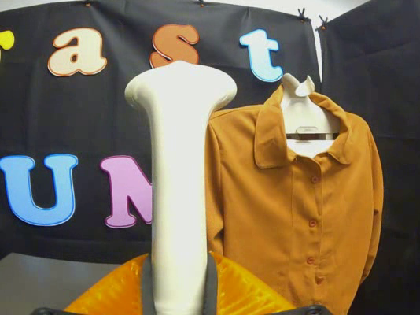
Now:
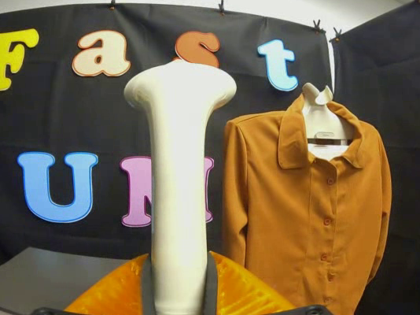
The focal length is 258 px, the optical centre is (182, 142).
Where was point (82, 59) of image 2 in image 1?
[58, 58]
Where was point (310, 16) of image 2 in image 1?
[294, 4]
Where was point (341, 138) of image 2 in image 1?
[326, 133]
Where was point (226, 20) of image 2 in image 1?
[205, 12]
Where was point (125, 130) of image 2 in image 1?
[104, 129]
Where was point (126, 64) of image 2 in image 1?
[102, 62]
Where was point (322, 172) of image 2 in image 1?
[304, 170]
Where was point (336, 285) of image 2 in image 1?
[325, 288]
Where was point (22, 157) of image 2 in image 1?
[3, 162]
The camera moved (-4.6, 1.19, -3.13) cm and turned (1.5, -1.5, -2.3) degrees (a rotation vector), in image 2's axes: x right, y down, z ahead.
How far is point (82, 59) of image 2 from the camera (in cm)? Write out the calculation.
Match in image 1: (58, 58)
Lens distortion: too large to triangulate
Depth ~ 91.8 cm
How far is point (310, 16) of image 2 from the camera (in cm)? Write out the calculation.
Match in image 1: (294, 4)
Lens distortion: too large to triangulate
Depth ~ 119.3 cm
